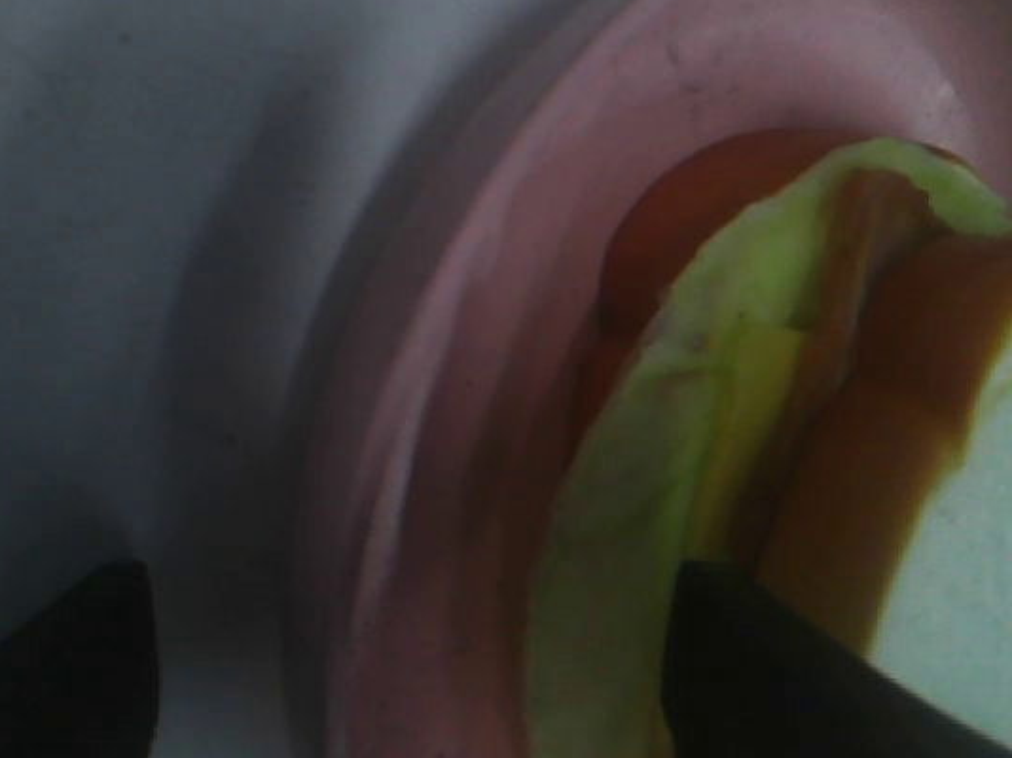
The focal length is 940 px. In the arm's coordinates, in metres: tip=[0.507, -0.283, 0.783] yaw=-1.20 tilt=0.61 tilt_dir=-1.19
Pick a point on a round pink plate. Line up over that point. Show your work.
Round pink plate: pixel (444, 444)
Where the gripper would land: (323, 566)
Offset right in the image ≈ 0.022 m
Offset up in the image ≈ 0.014 m
Image right, in the arm's axes = (cos(yaw), sin(yaw)) = (cos(-1.20), sin(-1.20)) = (0.362, -0.932)
Image up, in the arm's axes = (-sin(yaw), cos(yaw)) = (0.932, 0.362)
Move = offset right × image right + offset up × image up = 0.022 × (0.362, -0.932) + 0.014 × (0.932, 0.362) = (0.021, -0.015) m
Goal = tip + move = (0.507, -0.283) + (0.021, -0.015) = (0.528, -0.298) m
Length of the move = √(0.021² + (-0.015)²) = 0.026 m
Lined up already (within 0.02 m)? 0.026 ≥ 0.02, so no
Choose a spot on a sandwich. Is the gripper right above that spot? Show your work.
Sandwich: pixel (690, 463)
Where the gripper would land: (323, 566)
Offset right in the image ≈ 0.051 m
Offset up in the image ≈ 0.012 m
Image right, in the arm's axes = (cos(yaw), sin(yaw)) = (cos(-1.20), sin(-1.20)) = (0.362, -0.932)
Image up, in the arm's axes = (-sin(yaw), cos(yaw)) = (0.932, 0.362)
Move = offset right × image right + offset up × image up = 0.051 × (0.362, -0.932) + 0.012 × (0.932, 0.362) = (0.030, -0.043) m
Goal = tip + move = (0.507, -0.283) + (0.030, -0.043) = (0.537, -0.326) m
Length of the move = √(0.030² + (-0.043)²) = 0.052 m
Lined up (within 0.02 m)? 0.052 ≥ 0.02, so no
